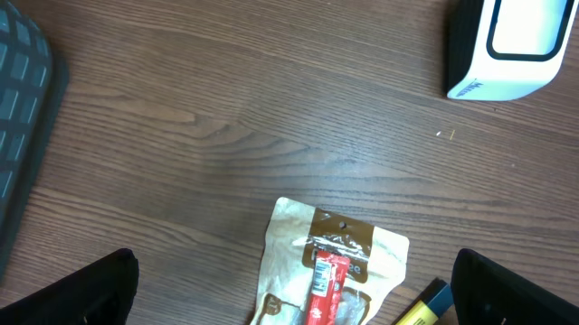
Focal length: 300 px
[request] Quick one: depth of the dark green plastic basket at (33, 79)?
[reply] 0.274 meters.
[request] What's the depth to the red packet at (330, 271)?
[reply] 0.291 meters.
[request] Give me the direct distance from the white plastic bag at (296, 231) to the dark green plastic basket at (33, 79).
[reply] 0.293 meters.
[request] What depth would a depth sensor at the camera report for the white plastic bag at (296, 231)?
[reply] 0.315 meters.
